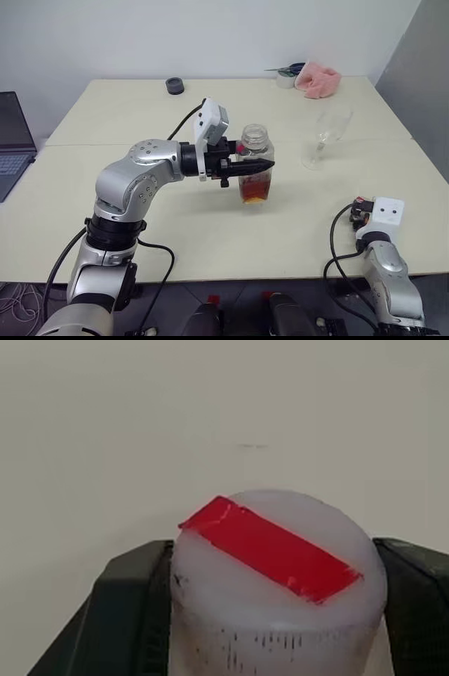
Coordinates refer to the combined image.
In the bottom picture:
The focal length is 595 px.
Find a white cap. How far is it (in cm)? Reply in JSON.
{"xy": [273, 595], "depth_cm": 8.6}
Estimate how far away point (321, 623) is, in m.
0.082
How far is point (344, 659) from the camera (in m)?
0.087
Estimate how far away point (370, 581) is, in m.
0.088
